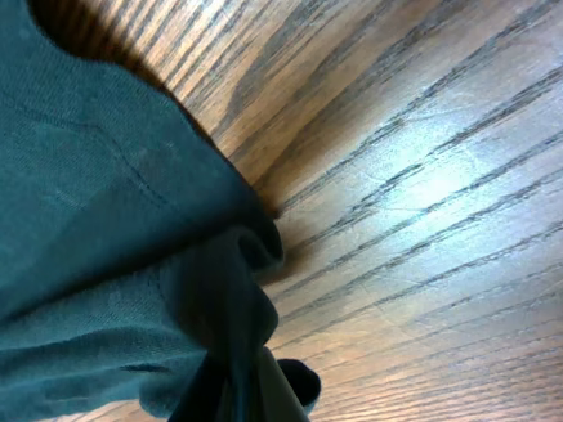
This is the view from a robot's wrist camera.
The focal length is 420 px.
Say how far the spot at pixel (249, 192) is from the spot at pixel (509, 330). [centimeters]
They're about 7.9 centimeters apart.
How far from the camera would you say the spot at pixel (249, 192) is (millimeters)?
Somewhere near 102 millimeters.
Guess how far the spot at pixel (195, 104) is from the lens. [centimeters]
Maybe 9.1 centimeters.
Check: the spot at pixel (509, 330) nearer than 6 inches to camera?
yes
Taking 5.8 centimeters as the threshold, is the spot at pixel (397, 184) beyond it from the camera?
yes
